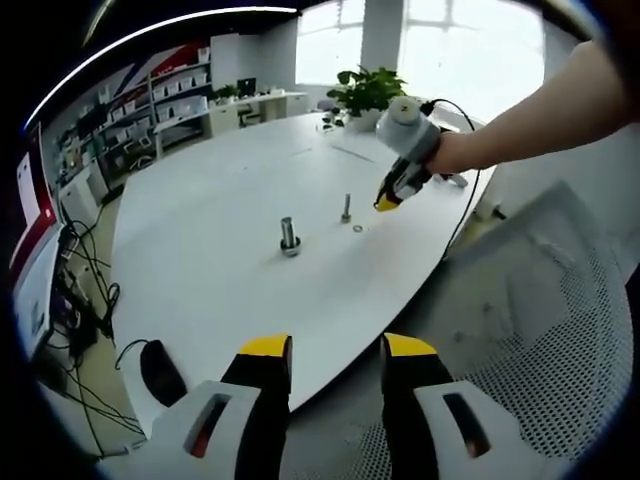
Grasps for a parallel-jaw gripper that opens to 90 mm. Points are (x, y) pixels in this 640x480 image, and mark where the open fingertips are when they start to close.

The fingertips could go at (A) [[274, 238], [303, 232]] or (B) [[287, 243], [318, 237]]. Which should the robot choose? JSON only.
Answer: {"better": "A", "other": "slips"}

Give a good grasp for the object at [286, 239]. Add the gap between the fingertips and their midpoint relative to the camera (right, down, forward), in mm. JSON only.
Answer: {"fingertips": [[272, 231], [306, 240]], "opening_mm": 64, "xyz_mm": [-72, -13, 344]}

